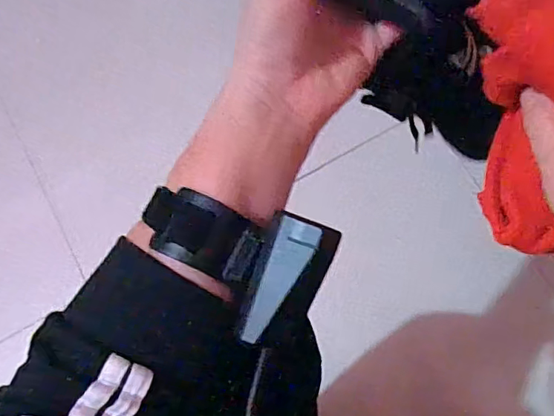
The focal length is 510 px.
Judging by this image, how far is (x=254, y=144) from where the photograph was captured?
27.7 cm

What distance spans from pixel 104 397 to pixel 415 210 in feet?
2.01

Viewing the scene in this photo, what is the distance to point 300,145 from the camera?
0.938ft

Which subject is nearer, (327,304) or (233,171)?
(233,171)

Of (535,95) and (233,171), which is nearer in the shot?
(233,171)

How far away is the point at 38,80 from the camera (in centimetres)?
115.6

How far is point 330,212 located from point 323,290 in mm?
122

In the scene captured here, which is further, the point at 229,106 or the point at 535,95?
the point at 535,95

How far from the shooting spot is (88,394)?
0.25m

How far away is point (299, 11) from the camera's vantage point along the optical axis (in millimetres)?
265

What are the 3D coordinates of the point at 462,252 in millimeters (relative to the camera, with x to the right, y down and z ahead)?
(292, 71, 771)

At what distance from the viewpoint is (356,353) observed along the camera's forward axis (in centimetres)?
76.3

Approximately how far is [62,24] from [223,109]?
1.29 metres

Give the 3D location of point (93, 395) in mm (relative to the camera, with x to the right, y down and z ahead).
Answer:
(-82, 86, 246)

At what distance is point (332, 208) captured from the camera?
0.79 metres

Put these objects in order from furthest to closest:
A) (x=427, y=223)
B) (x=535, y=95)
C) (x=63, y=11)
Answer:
(x=63, y=11)
(x=427, y=223)
(x=535, y=95)

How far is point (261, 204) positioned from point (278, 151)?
30mm

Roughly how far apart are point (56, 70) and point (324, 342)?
2.812ft

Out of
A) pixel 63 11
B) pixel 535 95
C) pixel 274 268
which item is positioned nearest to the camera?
pixel 274 268

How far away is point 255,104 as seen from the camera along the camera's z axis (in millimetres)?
276

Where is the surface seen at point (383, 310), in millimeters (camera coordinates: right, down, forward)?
(169, 162, 784)

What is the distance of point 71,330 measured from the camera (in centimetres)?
27.1

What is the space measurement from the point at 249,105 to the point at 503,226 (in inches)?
6.78
